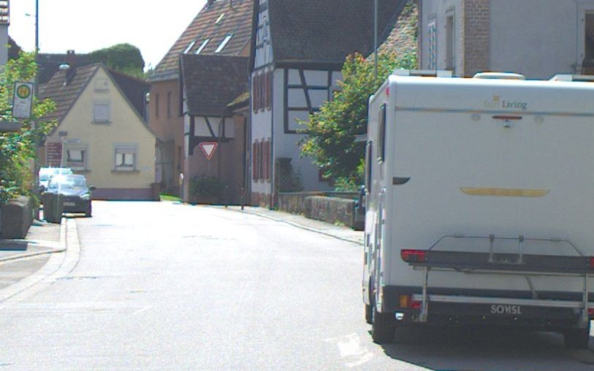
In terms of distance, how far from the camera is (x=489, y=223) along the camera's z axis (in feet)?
78.3

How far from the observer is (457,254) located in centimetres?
2344

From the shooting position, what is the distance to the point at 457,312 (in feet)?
78.0

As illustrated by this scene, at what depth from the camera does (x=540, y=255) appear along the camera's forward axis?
23506mm

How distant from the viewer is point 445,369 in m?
22.0

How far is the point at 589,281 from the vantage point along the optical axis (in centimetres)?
2382

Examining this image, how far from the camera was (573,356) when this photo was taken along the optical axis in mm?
24453

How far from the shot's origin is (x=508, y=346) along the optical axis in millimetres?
25496
